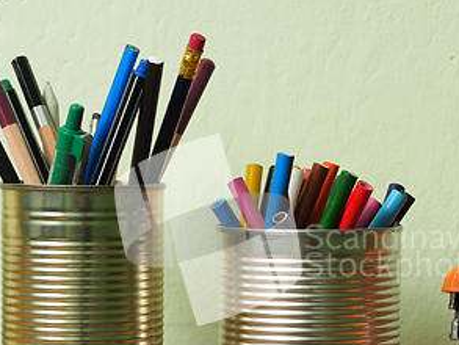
Planning a pinch grasp: is the pencil at pixel [174, 107] narrower than the 2 centimetres finger gap? (Y/N)
=> Y
What's the z-distance of the blue marker at pixel [112, 107] from the camera? No need to be exact.
=> The depth is 62 centimetres.
Distance from the pencil at pixel [174, 107] to the ribbed tin can at pixel [79, 301]? No need to be exact.
=> approx 10 centimetres
please estimate depth for the ribbed tin can at pixel [79, 301]
No need to be exact.
=> The camera is 61 centimetres from the ribbed tin can at pixel [79, 301].
How far does the camera sit from the pencil at pixel [174, 107]? No need to be exact.
=> Somewhere near 63 centimetres.
